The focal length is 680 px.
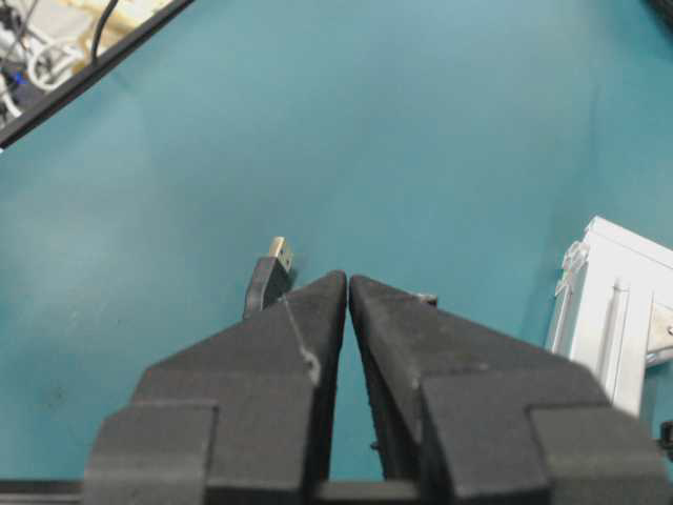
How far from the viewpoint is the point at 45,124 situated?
12.00 inches

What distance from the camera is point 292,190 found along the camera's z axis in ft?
1.01

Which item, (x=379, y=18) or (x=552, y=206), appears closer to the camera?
(x=552, y=206)

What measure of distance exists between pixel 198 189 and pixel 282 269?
0.198 ft

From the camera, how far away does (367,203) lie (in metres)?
0.31

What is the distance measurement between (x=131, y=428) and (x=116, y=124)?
0.27m

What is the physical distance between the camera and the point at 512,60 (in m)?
0.41

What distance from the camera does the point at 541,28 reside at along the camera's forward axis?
1.467 feet

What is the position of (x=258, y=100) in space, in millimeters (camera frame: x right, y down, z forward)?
(-37, -81, 344)

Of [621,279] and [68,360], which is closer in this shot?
[68,360]

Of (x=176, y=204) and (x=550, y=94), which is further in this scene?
(x=550, y=94)

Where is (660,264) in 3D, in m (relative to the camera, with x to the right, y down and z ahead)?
(0.137, 0.001, 0.285)

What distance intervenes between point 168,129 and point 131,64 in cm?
5.2

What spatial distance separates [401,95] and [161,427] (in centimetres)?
32.6

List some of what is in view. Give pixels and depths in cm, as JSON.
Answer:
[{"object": "plug", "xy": [268, 282], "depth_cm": 25.1}]

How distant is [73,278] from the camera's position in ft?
0.84

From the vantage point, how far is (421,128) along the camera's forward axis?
35.5cm

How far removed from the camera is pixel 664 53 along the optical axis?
460 millimetres
